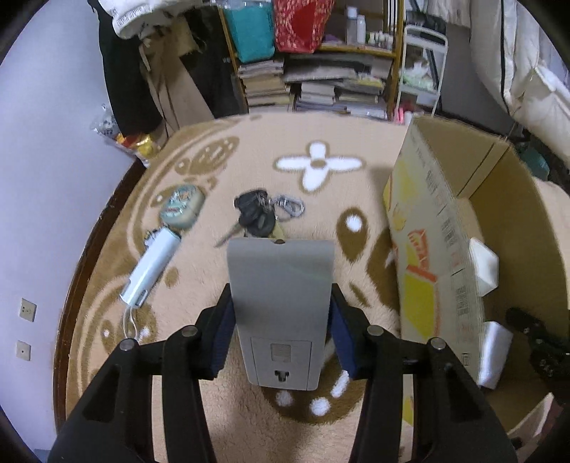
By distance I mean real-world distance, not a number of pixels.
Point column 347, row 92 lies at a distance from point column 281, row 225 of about 0.918 meters.
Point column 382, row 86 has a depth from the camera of 0.747 meters.
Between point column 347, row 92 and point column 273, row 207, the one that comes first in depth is point column 273, row 207.
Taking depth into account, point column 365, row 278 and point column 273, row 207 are 0.125 meters apart.
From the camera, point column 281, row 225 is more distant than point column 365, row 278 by 0.041 meters.
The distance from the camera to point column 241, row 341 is 0.114 meters.
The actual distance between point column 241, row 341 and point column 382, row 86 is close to 1.064 meters.
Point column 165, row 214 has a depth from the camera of 0.262 meters.
